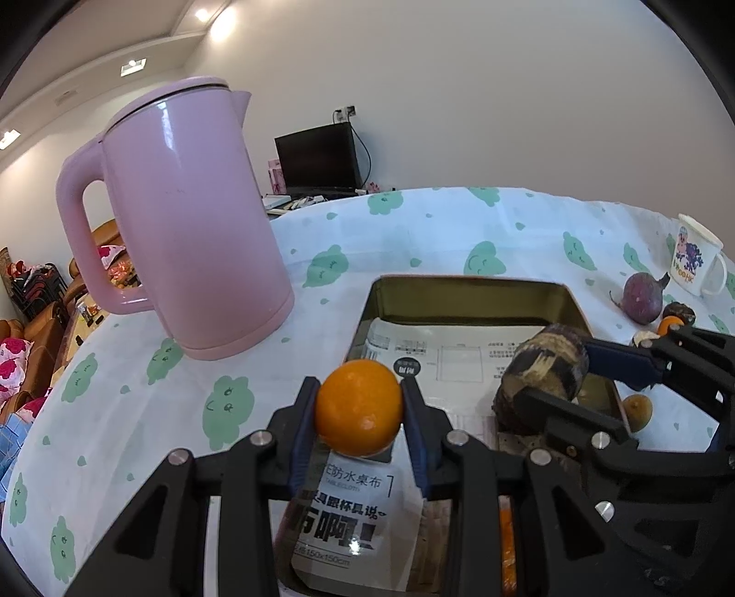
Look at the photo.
The span of the orange at (358,409) from edge to edge is 32 millimetres.
Checking the pink kettle against the orange at (358,409), the farther from the camera turns out to be the pink kettle.
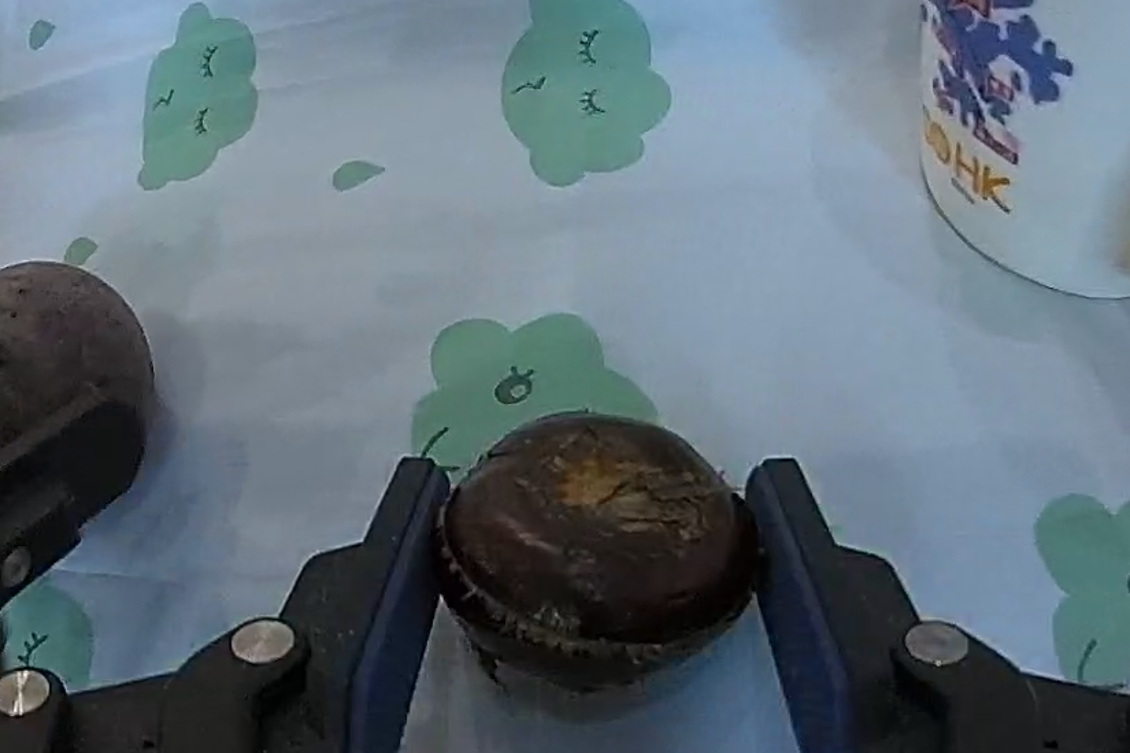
The span of the dark brown fruit at (593,548) from edge to edge is 39 millimetres.
